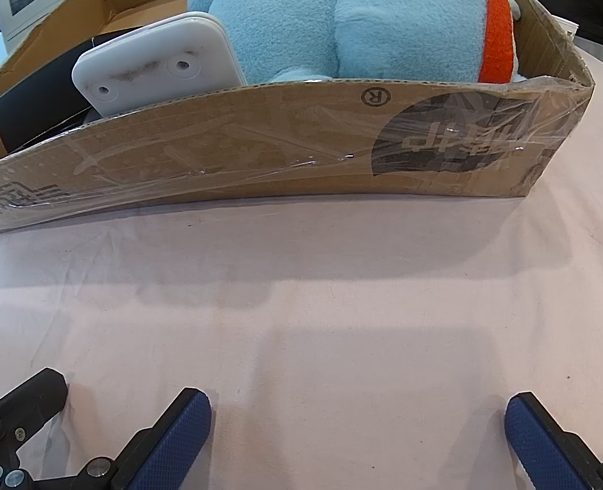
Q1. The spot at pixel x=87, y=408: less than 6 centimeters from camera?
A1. Nope

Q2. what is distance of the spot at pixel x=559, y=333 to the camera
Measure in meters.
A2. 0.120 meters

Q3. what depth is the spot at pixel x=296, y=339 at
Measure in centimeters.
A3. 14.0 centimeters

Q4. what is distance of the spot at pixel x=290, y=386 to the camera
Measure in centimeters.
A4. 13.1 centimeters

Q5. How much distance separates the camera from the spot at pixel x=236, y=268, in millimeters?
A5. 161 millimeters

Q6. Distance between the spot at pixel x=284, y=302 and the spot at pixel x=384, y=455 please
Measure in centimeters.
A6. 7.4 centimeters

